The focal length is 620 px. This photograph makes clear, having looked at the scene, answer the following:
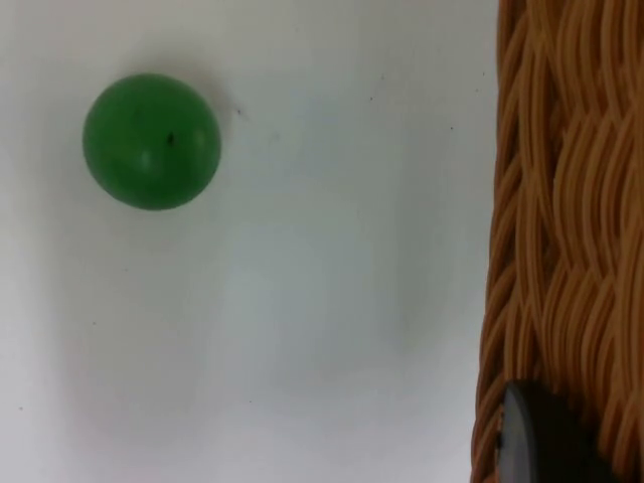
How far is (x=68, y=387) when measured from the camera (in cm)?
22.5

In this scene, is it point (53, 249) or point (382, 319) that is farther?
point (382, 319)

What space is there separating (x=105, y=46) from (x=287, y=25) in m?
0.071

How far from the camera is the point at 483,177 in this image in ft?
1.020

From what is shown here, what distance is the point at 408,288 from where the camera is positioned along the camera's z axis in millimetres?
298

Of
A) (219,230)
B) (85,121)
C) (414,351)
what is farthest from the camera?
(414,351)

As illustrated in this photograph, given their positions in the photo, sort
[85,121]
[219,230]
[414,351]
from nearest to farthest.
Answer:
1. [85,121]
2. [219,230]
3. [414,351]

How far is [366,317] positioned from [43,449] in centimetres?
14.3

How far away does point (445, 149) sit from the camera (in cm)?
29.5

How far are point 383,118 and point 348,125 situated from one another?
0.74 inches

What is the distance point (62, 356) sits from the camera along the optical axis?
8.75 inches

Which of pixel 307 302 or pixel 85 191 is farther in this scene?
pixel 307 302

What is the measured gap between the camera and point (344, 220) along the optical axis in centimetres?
27.4

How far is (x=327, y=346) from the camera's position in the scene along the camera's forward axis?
280mm

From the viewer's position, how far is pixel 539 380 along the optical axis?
11.3cm

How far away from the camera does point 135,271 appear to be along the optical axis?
23.0cm

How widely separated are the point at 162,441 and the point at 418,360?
0.129m

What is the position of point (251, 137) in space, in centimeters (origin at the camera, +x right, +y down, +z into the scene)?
(-3.0, -4.6, 24.5)

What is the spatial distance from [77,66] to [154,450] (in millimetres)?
146

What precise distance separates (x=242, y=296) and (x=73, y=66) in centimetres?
10.5

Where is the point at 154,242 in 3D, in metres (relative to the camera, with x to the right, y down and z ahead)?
(-0.064, -0.004, 0.232)

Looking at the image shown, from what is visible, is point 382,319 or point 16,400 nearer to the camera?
point 16,400

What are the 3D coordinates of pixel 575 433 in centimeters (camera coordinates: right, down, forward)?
(3.7, 2.7, 9.2)
